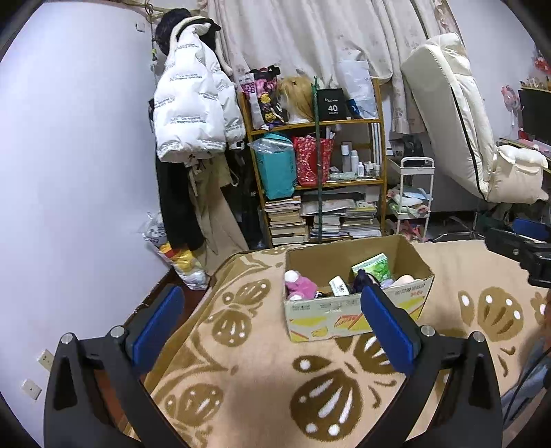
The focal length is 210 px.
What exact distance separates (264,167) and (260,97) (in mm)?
354

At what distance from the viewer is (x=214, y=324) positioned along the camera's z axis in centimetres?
40.4

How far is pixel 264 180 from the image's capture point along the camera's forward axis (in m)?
1.07

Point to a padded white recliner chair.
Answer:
[458,121]

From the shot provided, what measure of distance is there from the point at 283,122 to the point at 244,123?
0.677 feet

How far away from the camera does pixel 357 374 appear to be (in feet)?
0.83

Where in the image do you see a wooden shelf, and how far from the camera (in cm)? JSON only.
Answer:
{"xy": [344, 122], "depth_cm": 91.5}

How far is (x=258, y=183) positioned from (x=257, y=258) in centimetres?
57.7

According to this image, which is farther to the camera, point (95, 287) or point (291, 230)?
point (291, 230)

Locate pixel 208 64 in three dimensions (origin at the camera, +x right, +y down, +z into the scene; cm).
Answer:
(-30.0, -74.4, 74.9)

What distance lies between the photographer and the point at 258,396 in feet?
0.82

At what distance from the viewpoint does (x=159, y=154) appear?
645 millimetres

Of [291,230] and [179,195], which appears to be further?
[291,230]

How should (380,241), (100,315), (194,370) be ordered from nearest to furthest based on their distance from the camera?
(194,370), (380,241), (100,315)

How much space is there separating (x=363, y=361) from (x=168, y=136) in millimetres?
814

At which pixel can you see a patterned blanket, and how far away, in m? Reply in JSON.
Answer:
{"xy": [241, 379], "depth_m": 0.283}

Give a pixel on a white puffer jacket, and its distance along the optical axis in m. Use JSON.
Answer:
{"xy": [193, 107], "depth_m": 0.664}

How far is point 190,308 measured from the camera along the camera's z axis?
41.57 inches

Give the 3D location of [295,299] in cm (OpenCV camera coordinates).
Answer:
(3.3, 10.7, 29.2)

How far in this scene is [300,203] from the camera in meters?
1.12

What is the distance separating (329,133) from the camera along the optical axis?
0.96 metres
